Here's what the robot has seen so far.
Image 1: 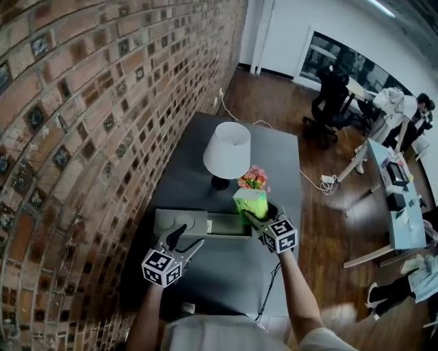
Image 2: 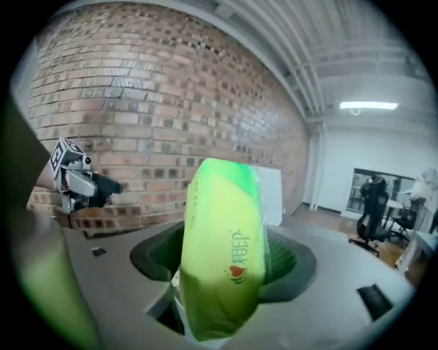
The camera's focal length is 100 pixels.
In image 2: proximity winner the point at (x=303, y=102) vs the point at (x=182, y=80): The point at (x=182, y=80)
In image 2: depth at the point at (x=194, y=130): 0.541 m
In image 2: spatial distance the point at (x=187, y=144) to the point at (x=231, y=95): 0.499 m
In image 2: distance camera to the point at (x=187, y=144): 0.529 m
